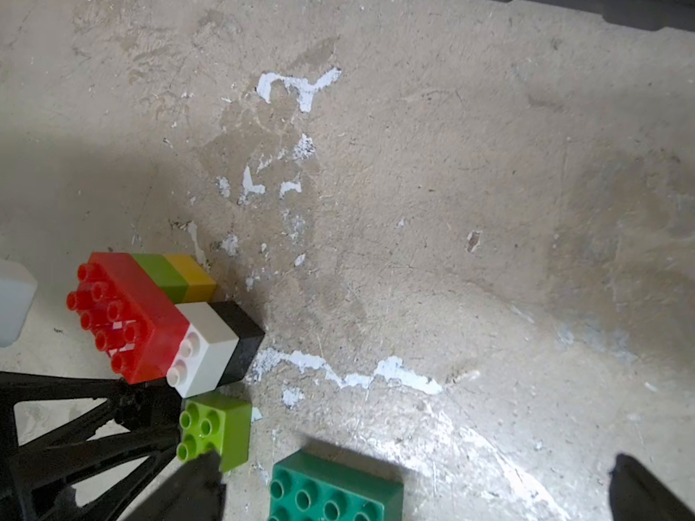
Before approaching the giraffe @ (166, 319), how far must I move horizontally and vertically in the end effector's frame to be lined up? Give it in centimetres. left 11.9, down 4.2
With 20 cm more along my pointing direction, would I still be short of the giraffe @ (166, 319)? no
